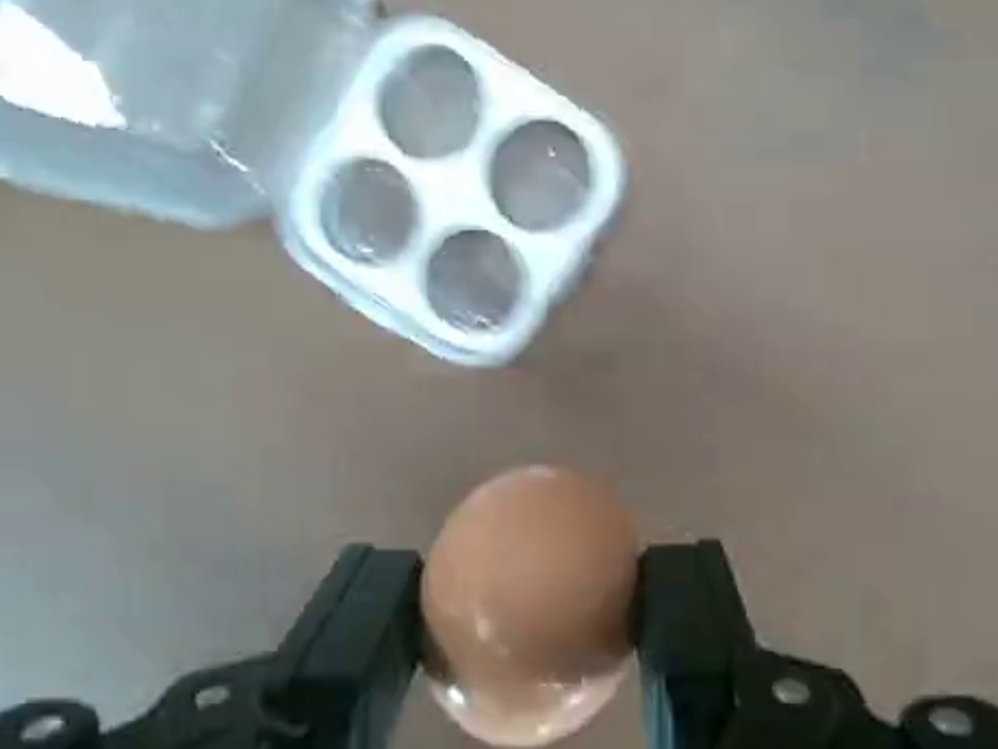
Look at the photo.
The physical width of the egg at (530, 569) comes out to 3.1 cm.
